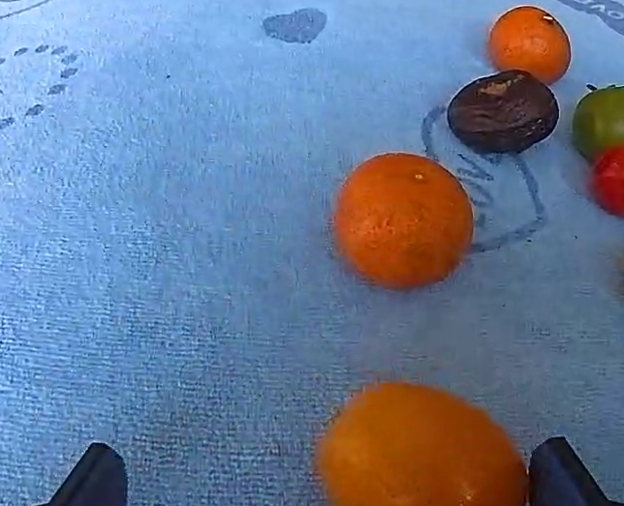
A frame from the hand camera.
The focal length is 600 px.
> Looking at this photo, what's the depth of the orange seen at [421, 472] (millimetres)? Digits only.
106
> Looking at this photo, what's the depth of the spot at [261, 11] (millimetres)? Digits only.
288
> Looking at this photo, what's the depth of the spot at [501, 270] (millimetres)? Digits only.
182
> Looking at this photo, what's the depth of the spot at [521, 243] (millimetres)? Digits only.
191
